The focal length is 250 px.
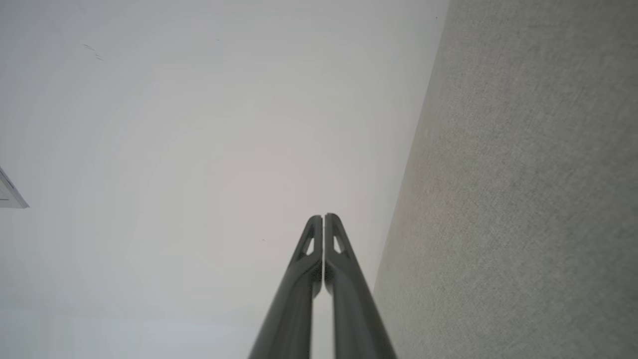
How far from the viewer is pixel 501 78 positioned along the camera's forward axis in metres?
0.19

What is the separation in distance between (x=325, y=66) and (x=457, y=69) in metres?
0.25

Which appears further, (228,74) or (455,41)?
(228,74)

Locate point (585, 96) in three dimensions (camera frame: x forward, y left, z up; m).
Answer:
(0.123, -0.142, 0.043)

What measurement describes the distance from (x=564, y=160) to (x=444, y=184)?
0.14 metres

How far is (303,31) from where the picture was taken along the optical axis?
16.96 inches

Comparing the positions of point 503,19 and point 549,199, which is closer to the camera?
point 549,199

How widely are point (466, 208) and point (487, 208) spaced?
2.9cm

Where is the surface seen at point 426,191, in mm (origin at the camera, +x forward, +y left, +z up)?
(321, -142, -17)

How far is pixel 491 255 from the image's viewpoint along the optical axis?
7.50 inches

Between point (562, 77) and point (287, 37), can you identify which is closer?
point (562, 77)

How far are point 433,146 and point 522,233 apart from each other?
164 millimetres

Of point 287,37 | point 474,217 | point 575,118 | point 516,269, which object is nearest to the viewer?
point 575,118

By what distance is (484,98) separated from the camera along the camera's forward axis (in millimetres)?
208

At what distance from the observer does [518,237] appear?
0.17m

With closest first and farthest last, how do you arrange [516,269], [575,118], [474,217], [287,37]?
[575,118] → [516,269] → [474,217] → [287,37]

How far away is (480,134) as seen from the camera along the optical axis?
21.0 centimetres

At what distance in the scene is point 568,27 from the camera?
13.1 centimetres

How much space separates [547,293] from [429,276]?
0.526 feet

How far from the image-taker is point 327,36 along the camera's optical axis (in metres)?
0.43

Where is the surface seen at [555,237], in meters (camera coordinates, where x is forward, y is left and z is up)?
(0.139, -0.139, -0.035)

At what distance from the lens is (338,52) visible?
1.456 ft

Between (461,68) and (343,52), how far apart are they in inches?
9.74
